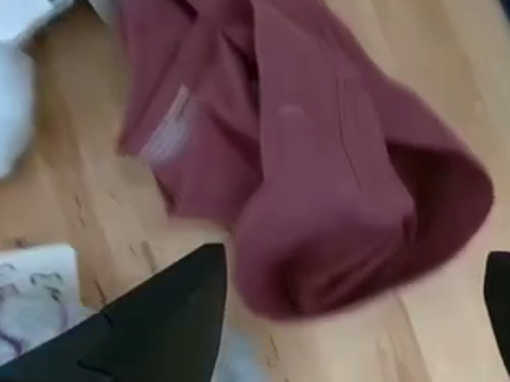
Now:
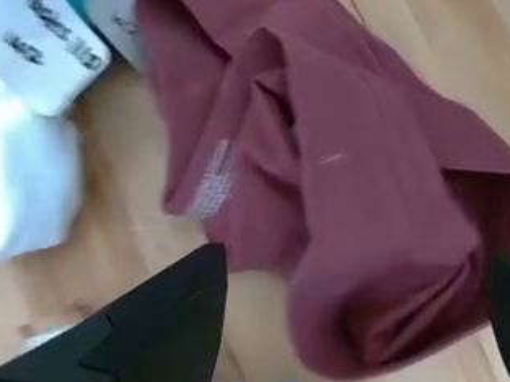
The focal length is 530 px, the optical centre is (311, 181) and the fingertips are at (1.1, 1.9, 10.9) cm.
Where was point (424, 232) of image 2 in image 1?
[367, 196]
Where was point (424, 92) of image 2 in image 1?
[375, 71]
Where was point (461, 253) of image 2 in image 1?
[398, 218]
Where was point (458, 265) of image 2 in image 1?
[394, 229]
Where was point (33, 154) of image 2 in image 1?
out of view
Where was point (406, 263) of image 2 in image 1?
[348, 223]
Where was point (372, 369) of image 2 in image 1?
[302, 316]
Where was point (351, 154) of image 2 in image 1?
[307, 116]
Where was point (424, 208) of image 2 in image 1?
[369, 174]
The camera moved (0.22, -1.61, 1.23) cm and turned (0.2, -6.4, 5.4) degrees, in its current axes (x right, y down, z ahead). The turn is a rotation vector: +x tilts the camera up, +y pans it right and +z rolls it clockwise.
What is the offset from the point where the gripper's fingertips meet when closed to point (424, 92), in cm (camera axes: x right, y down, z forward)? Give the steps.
In image 1: (375, 71)
Lens distortion: small
With the camera's turn undone = (375, 71) rotated by (-0.2, 6.4, -5.4) degrees = (425, 62)
Disparity in y = 62 - 92 = -30 px
Pixels from centre = 62 - 181 = -119 px
Depth = (focal length * move down - pixels from centre * move ahead) / disparity = (530 * (-1.61) - (-119) * 1.23) / (-30) = (-853.3 - (-146.37)) / (-30) = -706.93 / (-30) = 23.6 cm
Right of the camera = (x - centre x) * depth / focal length = (424 - 311) * 23.6 / 530 = 5.0 cm
Down from the camera = (y - centre y) * depth / focal length = (92 - 181) * 23.6 / 530 = -4.0 cm
From the fingertips = (right, down, depth) - fingertips = (5.0, -4.0, 23.6) - (1.1, 1.9, 10.9) = (3.9, -5.9, 12.7) cm
Between the fingers? no
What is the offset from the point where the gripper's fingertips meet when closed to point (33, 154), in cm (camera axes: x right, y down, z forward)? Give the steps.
In image 1: out of view, so can't triangulate
Estimated depth ~ 18.7 cm
Right of the camera = (x - centre x) * depth / focal length = (33 - 311) * 18.7 / 530 = -9.8 cm
Down from the camera = (y - centre y) * depth / focal length = (154 - 181) * 18.7 / 530 = -1.0 cm
From the fingertips = (right, down, depth) - fingertips = (-9.8, -1.0, 18.7) - (1.1, 1.9, 10.9) = (-10.9, -2.9, 7.8) cm
Between the fingers? no
